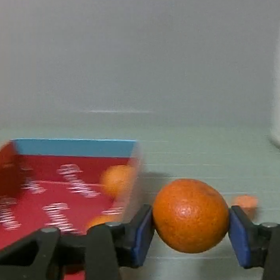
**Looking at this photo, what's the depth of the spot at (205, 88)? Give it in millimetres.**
512 millimetres.

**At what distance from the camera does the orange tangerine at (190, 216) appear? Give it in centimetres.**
12.7 centimetres.

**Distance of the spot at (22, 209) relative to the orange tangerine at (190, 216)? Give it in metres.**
0.237 metres.

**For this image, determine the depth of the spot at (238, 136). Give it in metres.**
0.462 metres.

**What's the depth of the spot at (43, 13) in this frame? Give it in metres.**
0.518 metres.

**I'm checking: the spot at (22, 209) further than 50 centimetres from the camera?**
No.

